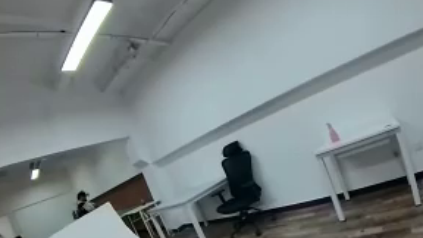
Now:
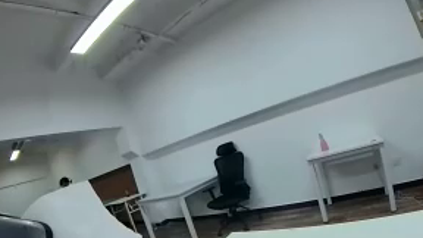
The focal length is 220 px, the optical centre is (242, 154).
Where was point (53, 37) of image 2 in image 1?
[46, 58]
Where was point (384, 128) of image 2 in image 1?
[399, 110]
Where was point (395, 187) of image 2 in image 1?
[418, 175]
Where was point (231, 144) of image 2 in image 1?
[236, 144]
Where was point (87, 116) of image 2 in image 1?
[92, 130]
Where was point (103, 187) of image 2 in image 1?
[119, 197]
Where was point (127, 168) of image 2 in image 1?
[139, 176]
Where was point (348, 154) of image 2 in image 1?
[361, 144]
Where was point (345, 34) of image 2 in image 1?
[344, 9]
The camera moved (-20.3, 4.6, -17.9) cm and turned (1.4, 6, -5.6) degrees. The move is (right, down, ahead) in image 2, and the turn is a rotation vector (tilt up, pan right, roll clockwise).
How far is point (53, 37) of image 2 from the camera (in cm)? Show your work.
In image 1: (46, 58)
Lens distortion: too large to triangulate
Depth by eye ≈ 221.1 cm
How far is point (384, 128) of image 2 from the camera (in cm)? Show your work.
In image 1: (399, 110)
Lens distortion: too large to triangulate
Depth by eye ≈ 214.2 cm
